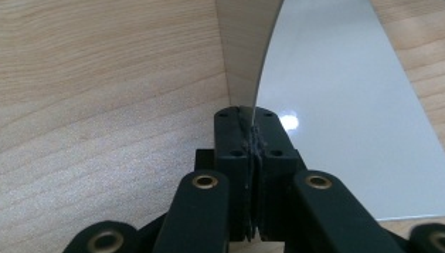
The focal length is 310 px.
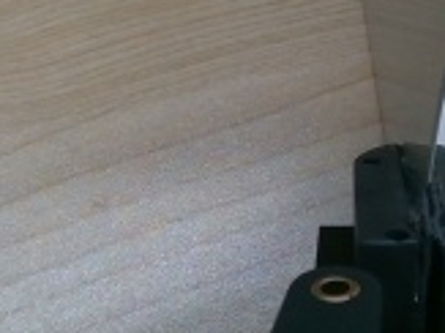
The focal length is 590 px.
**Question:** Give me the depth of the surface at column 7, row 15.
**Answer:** ~5.7 inches

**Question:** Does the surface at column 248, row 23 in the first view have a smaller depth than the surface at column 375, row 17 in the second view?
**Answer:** yes

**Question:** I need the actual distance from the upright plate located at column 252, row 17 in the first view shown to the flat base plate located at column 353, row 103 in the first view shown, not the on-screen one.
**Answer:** ~2.8 inches

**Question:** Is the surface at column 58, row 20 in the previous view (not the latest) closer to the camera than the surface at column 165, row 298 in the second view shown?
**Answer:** no

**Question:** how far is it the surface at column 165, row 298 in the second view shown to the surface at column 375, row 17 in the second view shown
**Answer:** ~2.8 inches

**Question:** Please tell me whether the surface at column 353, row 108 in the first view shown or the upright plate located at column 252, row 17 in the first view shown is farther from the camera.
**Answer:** the surface at column 353, row 108 in the first view shown

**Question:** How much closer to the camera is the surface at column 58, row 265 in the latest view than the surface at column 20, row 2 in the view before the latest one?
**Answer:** 1.0 inches

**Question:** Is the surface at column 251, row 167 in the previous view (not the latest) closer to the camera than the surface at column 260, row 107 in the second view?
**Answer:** yes

